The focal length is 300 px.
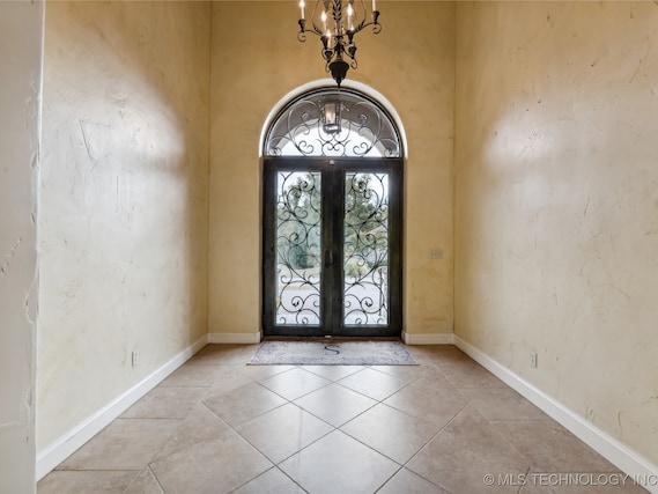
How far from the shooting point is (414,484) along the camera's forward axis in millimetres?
1527

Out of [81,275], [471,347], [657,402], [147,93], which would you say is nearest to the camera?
[657,402]

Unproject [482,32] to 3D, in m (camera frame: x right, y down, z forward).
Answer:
(1.54, -2.15, 3.08)

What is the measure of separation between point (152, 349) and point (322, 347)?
1.75 m

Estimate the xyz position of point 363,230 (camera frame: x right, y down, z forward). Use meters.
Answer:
(0.44, -0.21, 3.89)

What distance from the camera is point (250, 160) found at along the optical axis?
144 inches

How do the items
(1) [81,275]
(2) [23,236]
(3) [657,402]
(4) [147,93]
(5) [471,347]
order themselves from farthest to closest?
(5) [471,347]
(4) [147,93]
(1) [81,275]
(3) [657,402]
(2) [23,236]

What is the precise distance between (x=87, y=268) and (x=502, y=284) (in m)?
3.18

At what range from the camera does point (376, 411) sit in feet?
7.19

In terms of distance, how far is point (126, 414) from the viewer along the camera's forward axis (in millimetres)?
2101

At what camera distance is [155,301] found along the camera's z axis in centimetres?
254

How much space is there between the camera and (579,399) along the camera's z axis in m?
1.94

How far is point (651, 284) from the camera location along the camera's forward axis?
154 centimetres

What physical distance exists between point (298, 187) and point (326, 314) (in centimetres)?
166

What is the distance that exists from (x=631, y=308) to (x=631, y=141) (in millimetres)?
880

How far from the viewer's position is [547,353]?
2.20 meters

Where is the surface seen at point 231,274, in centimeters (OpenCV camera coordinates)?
(-117, 34, 365)

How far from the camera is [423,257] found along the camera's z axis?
369 centimetres

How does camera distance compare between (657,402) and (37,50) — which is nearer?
(37,50)

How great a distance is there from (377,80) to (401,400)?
3.46 metres

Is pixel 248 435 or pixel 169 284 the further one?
pixel 169 284

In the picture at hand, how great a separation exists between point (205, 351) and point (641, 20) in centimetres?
417

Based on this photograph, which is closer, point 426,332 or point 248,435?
point 248,435
